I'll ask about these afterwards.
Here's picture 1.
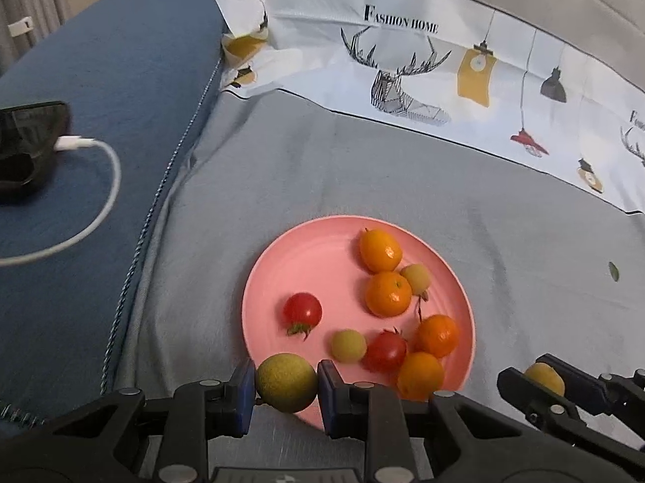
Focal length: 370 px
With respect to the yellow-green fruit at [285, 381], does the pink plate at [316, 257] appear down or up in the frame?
up

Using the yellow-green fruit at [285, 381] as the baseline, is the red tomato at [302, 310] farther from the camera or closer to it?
farther

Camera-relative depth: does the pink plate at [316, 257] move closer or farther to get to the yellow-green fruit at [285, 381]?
closer

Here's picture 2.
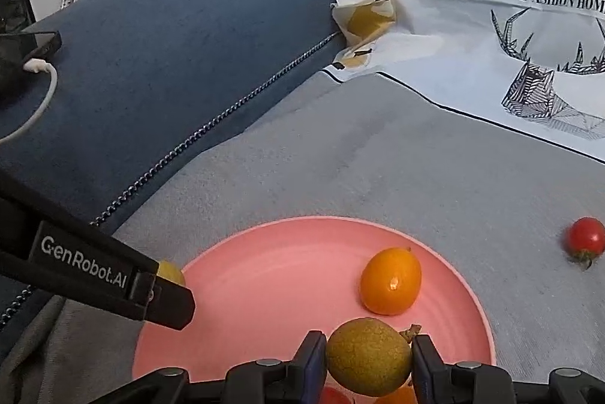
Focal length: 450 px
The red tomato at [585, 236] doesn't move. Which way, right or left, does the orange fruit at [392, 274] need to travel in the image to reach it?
right

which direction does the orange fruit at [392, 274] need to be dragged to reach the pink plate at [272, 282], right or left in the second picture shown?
left

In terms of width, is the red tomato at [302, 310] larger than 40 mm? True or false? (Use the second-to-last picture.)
False.

